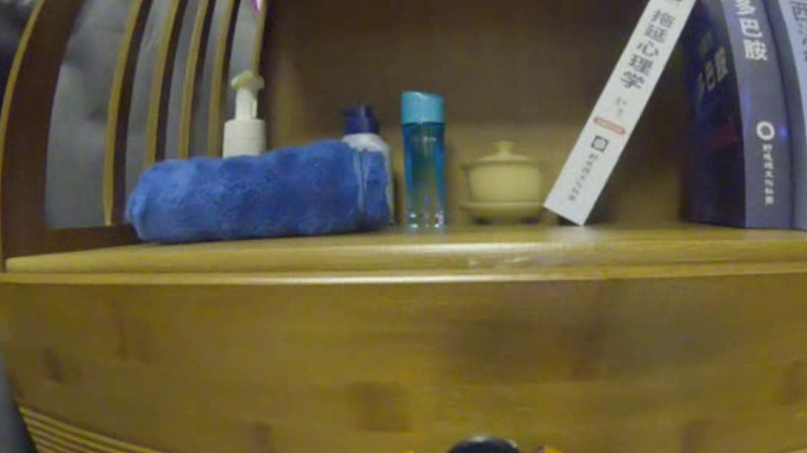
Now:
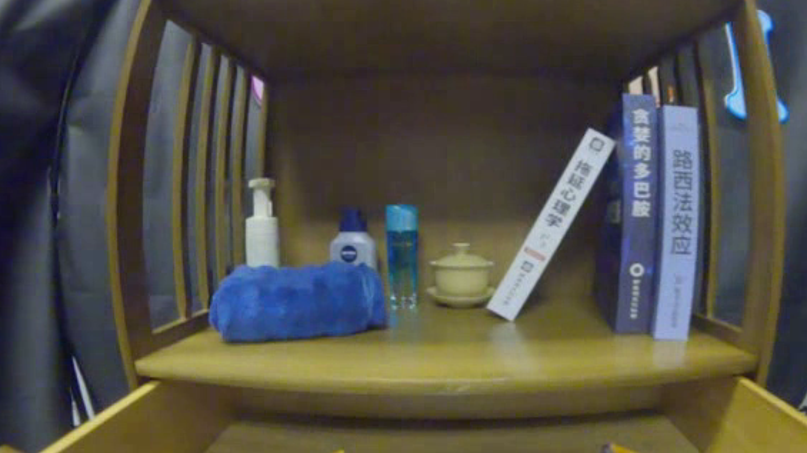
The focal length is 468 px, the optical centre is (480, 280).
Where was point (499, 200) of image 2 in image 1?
[552, 100]
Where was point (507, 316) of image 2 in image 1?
[574, 217]
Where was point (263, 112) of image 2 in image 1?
[261, 22]
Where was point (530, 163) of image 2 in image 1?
[588, 58]
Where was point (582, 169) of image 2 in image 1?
[661, 20]
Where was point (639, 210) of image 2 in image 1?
[753, 52]
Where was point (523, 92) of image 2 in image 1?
out of view
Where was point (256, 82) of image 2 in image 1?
out of view
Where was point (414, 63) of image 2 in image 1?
out of view
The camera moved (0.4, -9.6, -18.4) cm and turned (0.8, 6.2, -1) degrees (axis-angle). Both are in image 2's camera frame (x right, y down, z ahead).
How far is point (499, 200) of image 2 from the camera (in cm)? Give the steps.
Match in image 1: (552, 100)
Lens distortion: too large to triangulate
Estimated depth ~ 71.5 cm
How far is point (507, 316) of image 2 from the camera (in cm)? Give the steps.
Match in image 1: (574, 217)
Lens distortion: too large to triangulate
Estimated depth ~ 55.5 cm
